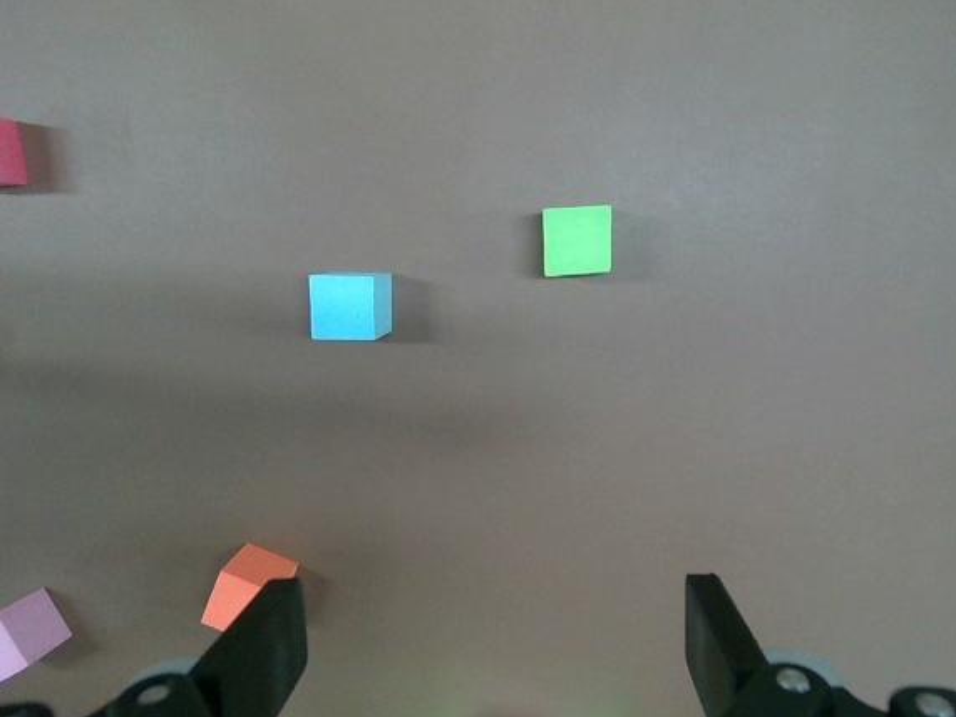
**If the light blue block at 352,304 and the purple block at 35,629 traded places, would the light blue block at 352,304 then be on the right or left of the purple block at 35,629 in the photo?**
Left.

**If a robot sorting these two by position mixed up its rule and ordered them left-to-right instead of right-to-left, which comes first, the light blue block at 352,304 or the green block at 575,232?**
The light blue block.

**Where would the pink block at 12,161 land, bottom or top, once the image is given a quarter-turn counterclockwise?**
Bottom.

**On the horizontal interval spanning the centers of the green block at 575,232 and the purple block at 35,629, which end, right or left, is the purple block at 35,629 at?**
Left.

